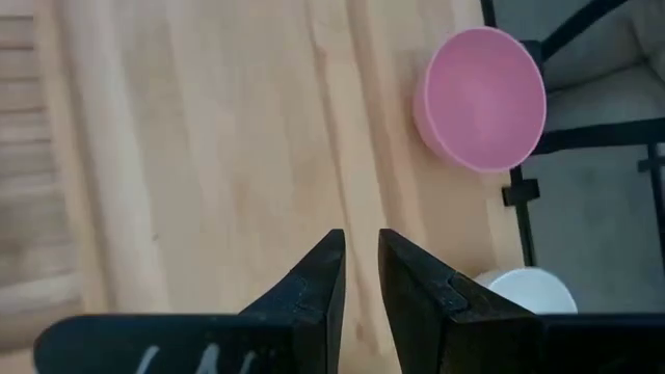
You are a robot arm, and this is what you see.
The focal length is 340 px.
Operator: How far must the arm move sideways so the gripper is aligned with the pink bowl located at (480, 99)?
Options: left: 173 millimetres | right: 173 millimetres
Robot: right: 173 millimetres
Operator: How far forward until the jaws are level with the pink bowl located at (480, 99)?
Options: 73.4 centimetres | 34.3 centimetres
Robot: 34.3 centimetres
